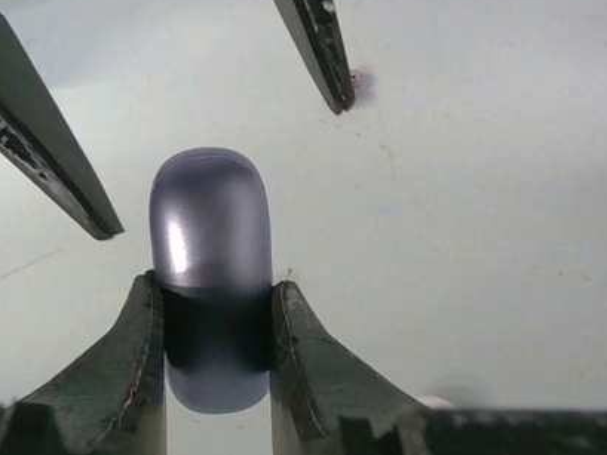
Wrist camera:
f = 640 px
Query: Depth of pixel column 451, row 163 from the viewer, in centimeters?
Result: The camera is 45.6 centimeters from pixel column 451, row 163.
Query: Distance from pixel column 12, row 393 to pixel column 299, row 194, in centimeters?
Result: Roughly 23.3 centimeters in a straight line.
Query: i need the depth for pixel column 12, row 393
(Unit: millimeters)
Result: Maybe 401 millimeters.
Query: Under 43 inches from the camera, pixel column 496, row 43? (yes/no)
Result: yes
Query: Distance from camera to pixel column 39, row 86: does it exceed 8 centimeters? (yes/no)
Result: yes
